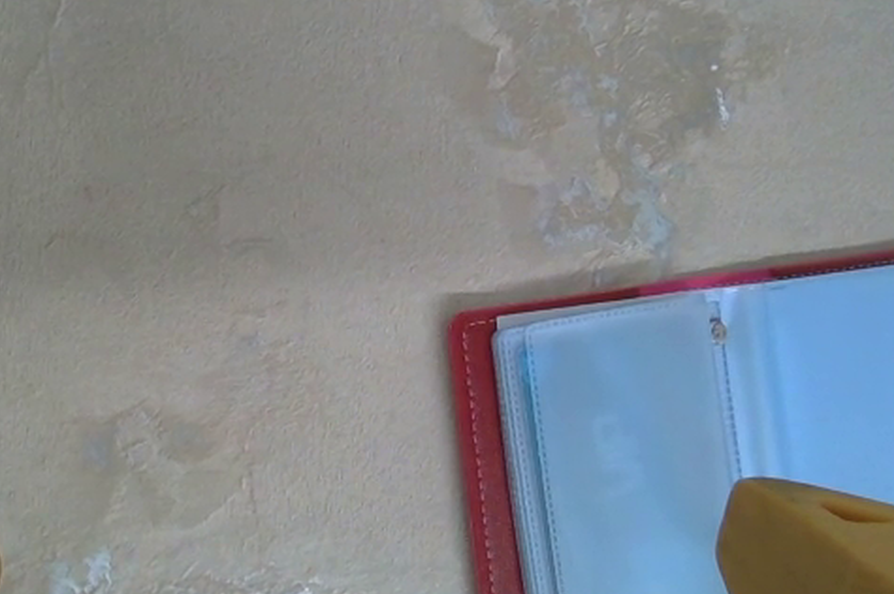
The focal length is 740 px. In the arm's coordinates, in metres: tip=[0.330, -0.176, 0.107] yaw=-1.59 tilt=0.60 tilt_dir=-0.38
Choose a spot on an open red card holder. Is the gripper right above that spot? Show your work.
Open red card holder: at (652, 465)
Going straight down, the gripper lands at: (262, 427)
Offset right in the image ~ 0.101 m
Offset up in the image ~ -0.011 m
Image right, in the arm's axes = (cos(yaw), sin(yaw)) = (cos(-1.59), sin(-1.59)) = (-0.019, -1.000)
Image up, in the arm's axes = (-sin(yaw), cos(yaw)) = (1.000, -0.019)
Move = offset right * image right + offset up * image up = 0.101 * (-0.019, -1.000) + (-0.011) * (1.000, -0.019) = (-0.013, -0.101) m
New position = tip + move = (0.330, -0.176) + (-0.013, -0.101) = (0.317, -0.277) m
Distance to move = sqrt((-0.013)**2 + (-0.101)**2) = 0.102 m
Lined up (within 0.02 m)? 0.102 >= 0.02, so no
